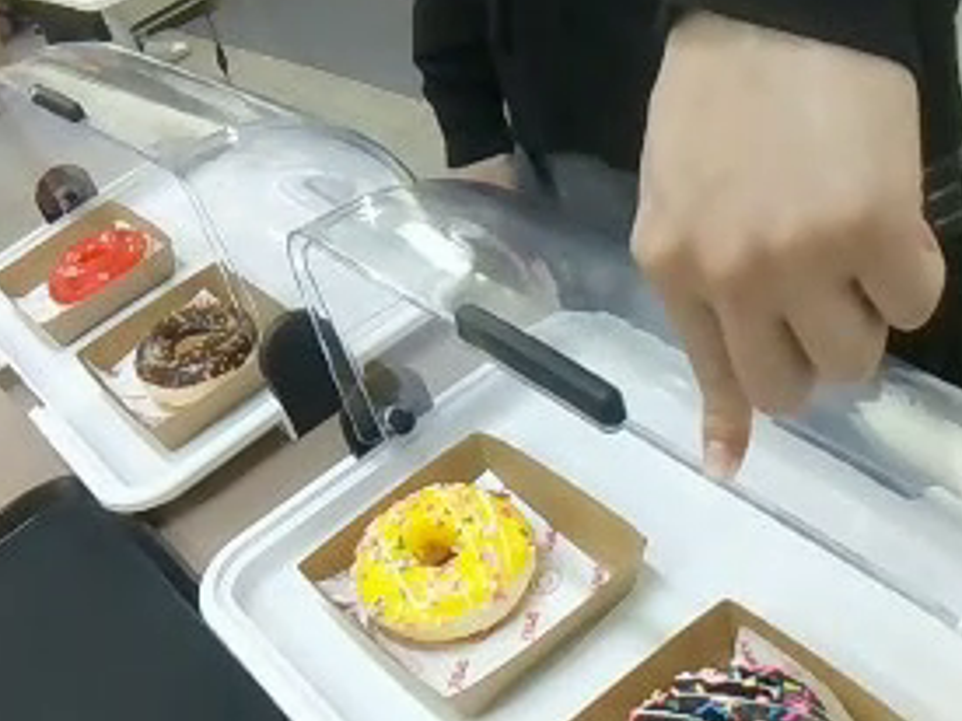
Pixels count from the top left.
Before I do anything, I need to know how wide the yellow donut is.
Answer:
8.6 cm
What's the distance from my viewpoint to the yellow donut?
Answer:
61.5 cm
